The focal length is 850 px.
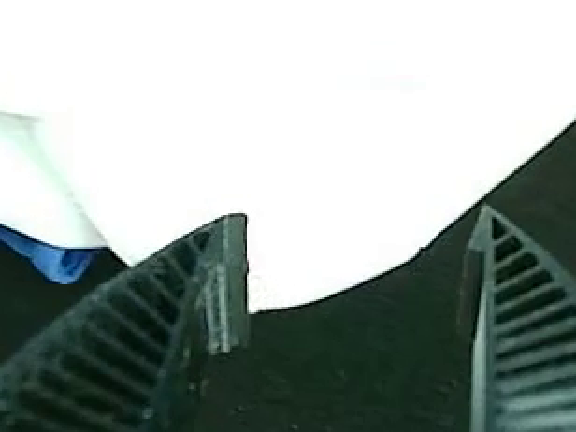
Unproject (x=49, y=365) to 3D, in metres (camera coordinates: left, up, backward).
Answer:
(0.027, -0.017, -0.100)

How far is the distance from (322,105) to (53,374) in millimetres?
123

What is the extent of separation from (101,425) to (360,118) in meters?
0.131

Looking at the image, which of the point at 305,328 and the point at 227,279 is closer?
the point at 227,279

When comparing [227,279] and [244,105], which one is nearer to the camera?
[227,279]

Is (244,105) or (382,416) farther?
(382,416)

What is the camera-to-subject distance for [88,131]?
0.211 m

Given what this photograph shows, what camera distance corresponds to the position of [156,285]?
11.6cm

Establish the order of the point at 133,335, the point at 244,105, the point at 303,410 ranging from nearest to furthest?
the point at 133,335 → the point at 244,105 → the point at 303,410

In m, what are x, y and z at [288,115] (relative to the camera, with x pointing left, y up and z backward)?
(0.000, 0.025, -0.210)

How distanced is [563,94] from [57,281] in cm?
14.5

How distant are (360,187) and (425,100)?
29 mm

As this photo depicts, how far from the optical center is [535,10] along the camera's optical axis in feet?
0.644

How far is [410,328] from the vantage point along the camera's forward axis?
267 mm

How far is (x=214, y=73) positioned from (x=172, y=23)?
0.016 m

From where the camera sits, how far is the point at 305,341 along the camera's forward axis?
0.271 m

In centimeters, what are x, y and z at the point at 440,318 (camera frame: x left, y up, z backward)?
(-4.7, -3.1, -26.4)

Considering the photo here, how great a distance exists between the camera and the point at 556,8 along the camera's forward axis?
0.643 feet

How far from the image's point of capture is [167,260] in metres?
0.123

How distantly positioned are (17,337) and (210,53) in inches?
4.44

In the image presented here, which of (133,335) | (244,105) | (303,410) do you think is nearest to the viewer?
(133,335)

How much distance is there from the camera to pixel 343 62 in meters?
0.202

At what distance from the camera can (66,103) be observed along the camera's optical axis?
0.205 meters
